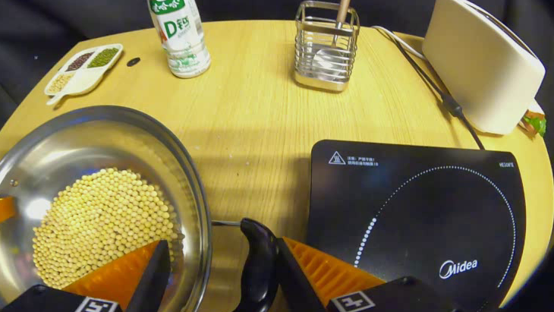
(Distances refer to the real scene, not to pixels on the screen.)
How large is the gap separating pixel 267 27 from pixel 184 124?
31.7 centimetres

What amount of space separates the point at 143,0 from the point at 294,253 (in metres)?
0.709

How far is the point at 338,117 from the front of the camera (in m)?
0.296

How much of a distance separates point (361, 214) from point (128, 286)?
0.522 feet

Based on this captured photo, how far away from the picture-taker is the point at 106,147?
20.5 cm

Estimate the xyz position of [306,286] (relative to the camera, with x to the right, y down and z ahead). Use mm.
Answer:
(17, 66, 96)

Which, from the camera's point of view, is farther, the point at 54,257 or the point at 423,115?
the point at 423,115

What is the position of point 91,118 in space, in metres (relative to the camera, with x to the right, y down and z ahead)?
(-0.179, -0.040, 0.185)

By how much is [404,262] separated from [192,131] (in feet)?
0.889

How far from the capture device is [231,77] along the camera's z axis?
0.343 meters

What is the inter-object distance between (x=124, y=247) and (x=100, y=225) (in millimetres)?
39

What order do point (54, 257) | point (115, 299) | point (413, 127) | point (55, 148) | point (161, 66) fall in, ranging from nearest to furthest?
1. point (115, 299)
2. point (54, 257)
3. point (55, 148)
4. point (413, 127)
5. point (161, 66)

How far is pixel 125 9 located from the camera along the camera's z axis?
1.467ft

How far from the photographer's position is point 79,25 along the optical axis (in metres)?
0.415

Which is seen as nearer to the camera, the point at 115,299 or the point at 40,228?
the point at 115,299

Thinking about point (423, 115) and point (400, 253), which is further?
point (423, 115)

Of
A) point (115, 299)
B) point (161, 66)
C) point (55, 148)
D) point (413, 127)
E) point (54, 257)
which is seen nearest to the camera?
point (115, 299)

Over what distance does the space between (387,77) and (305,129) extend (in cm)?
19.3

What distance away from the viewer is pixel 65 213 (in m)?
0.181

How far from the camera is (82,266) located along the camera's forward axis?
155 millimetres

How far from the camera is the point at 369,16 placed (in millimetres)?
520

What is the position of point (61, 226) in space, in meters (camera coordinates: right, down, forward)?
(-0.219, 0.094, 0.172)

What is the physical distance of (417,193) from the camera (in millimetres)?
183
